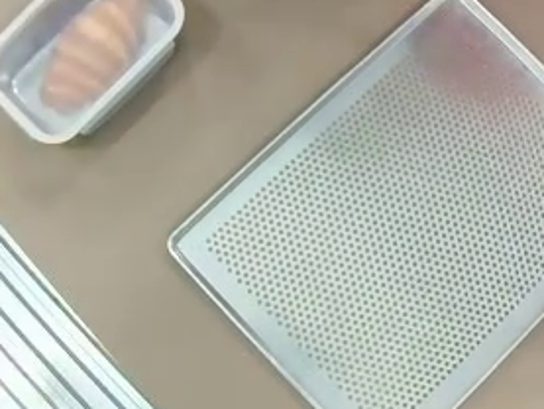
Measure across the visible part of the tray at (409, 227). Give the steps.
True size ≈ 30.8 cm
Opposite edges: (309, 110), (523, 337)
Size in the image = √((523 − 309)² + (337 − 110)²) = 312 px
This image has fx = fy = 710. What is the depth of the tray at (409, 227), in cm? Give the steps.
Distance = focal length × true size / size in the image = 710 × 30.8 / 312 = 70.1 cm
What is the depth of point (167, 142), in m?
0.694
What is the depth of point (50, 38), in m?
0.696
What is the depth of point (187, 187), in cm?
68.9
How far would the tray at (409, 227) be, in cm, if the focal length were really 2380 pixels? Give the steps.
Distance = focal length × true size / size in the image = 2380 × 30.8 / 312 = 234.9 cm
